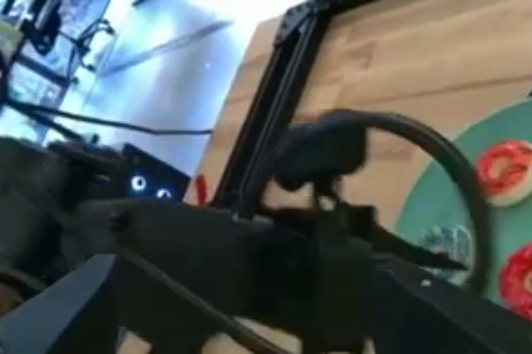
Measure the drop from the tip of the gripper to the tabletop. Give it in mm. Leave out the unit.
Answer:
317
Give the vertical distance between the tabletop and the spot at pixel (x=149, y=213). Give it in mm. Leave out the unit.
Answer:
278
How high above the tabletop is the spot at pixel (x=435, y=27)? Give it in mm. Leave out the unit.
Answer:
0
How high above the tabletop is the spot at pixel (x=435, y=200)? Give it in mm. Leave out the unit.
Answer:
23
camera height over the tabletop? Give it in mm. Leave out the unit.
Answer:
384
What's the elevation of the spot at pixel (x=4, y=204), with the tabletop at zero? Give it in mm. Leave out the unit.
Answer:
313
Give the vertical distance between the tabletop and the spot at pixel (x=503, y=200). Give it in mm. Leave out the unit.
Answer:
22
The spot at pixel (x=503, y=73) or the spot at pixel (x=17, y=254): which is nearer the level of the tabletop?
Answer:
spot at pixel (x=503, y=73)
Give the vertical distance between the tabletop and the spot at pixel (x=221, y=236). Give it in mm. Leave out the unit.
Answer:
250
